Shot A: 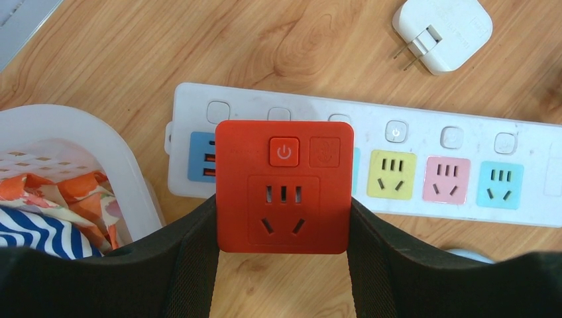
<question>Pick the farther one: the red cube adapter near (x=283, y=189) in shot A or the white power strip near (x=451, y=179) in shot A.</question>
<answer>The white power strip</answer>
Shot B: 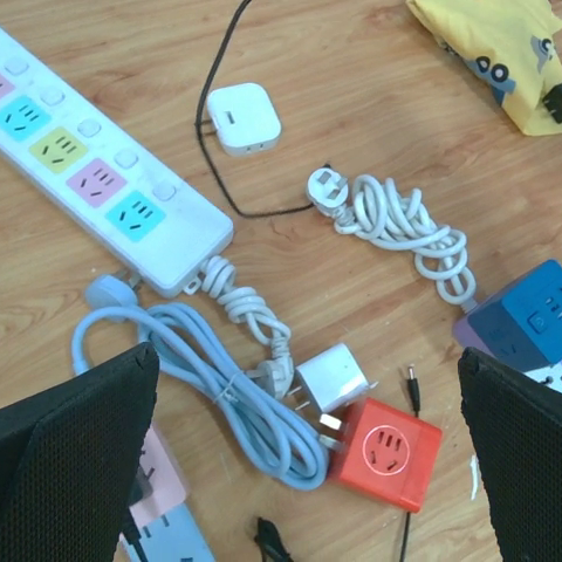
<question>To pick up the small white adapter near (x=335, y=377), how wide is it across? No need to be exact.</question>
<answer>About 43 millimetres</answer>
